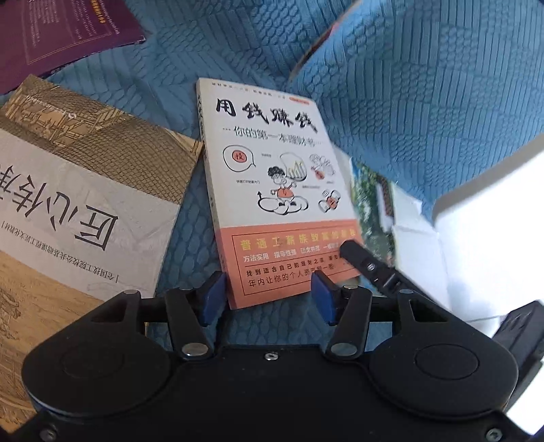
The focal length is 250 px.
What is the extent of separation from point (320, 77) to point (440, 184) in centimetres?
30.0

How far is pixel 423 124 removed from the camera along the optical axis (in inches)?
12.02

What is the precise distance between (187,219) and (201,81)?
14.5cm

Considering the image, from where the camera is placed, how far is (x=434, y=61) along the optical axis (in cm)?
21.9

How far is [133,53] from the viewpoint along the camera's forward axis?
0.20 meters

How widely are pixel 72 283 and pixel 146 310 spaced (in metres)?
0.09

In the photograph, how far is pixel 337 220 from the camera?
0.25m

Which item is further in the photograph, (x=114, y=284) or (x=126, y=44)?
(x=126, y=44)

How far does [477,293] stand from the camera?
377mm

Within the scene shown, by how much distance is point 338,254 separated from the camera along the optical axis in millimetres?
232

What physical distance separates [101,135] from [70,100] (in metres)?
0.05

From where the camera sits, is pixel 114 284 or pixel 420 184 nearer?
pixel 114 284

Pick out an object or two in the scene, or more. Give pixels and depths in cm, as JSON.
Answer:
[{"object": "blue sofa cover", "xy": [425, 102], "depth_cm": 27.4}]

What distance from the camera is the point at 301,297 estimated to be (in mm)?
214

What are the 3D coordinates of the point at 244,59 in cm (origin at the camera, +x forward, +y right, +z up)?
(28.2, -3.3, 20.1)

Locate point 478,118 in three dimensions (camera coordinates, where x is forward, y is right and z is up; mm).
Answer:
(263, 313, 145)

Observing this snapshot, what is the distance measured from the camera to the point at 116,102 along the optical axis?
177 millimetres

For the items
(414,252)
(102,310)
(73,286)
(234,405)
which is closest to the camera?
(234,405)
